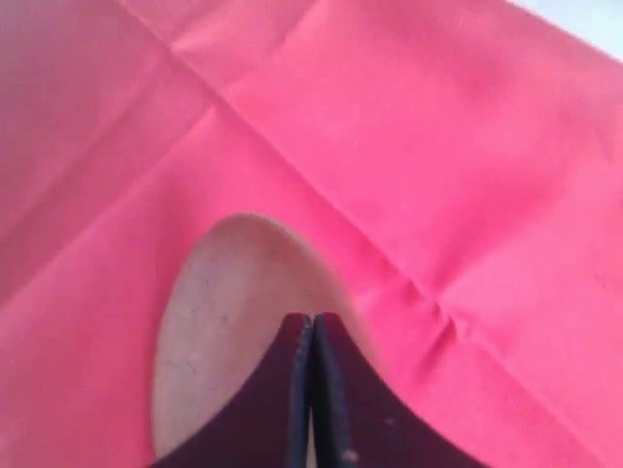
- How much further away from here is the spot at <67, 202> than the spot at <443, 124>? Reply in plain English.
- The gap is 4.3 cm.
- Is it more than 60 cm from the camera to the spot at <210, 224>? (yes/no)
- No
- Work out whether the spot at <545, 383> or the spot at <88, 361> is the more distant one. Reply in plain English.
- Probably the spot at <88, 361>.
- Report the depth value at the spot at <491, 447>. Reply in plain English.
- 21.0 cm.
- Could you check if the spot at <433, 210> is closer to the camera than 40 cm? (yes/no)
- Yes
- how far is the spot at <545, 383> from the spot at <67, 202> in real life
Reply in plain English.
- 27.5 cm or so.
